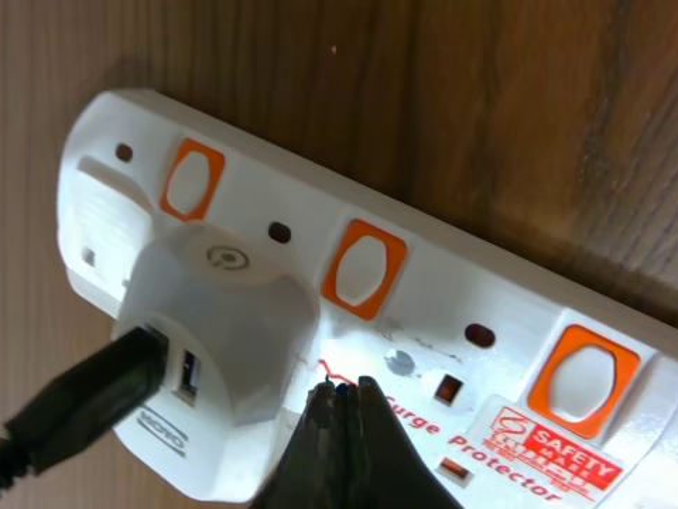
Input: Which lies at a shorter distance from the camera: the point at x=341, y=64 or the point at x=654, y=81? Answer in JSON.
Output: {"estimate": "point at x=654, y=81"}
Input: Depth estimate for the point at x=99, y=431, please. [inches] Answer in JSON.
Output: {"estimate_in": 3.5}
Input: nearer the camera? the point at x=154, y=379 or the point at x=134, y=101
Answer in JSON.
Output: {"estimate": "point at x=154, y=379"}
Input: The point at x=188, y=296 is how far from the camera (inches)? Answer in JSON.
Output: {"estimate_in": 3.8}
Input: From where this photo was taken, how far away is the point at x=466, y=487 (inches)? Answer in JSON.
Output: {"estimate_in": 4.7}
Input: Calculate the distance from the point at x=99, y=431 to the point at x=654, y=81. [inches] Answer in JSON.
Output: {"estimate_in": 5.3}
